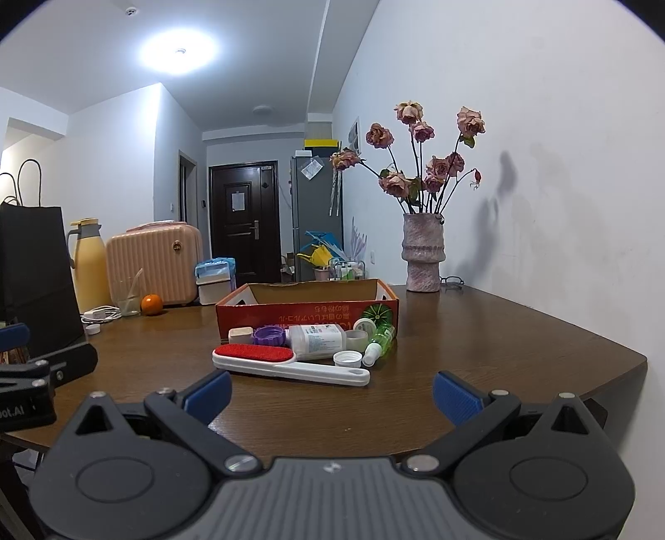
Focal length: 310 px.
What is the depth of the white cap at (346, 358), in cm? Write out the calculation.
True size ≈ 4.2 cm
Opposite edges: (333, 357), (362, 360)
Size in pixels = √((362 - 333)² + (360 - 357)²) = 29 px
Distance = focal length × true size / size in pixels = 310 × 4.2 / 29 = 44.9 cm
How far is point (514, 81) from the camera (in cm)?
57.6
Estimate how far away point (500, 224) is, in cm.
80.3
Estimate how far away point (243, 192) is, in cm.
480.1
